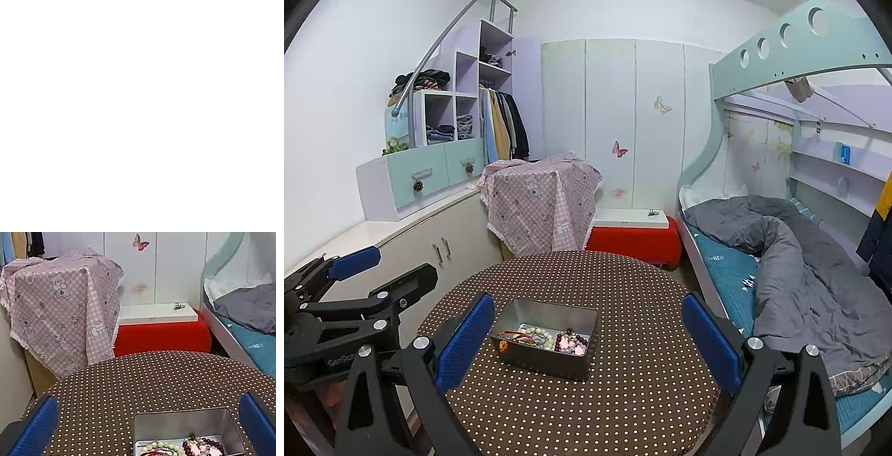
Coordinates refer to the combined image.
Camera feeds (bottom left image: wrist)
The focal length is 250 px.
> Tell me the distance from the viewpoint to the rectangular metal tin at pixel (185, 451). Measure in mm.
354 millimeters
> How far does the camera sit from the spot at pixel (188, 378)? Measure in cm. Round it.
53 centimeters
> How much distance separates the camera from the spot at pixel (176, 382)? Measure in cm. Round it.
52 centimeters
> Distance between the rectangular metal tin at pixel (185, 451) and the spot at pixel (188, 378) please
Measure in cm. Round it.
20 centimeters
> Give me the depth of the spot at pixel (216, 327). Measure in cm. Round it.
166 centimeters
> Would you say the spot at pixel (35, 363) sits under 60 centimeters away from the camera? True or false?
false
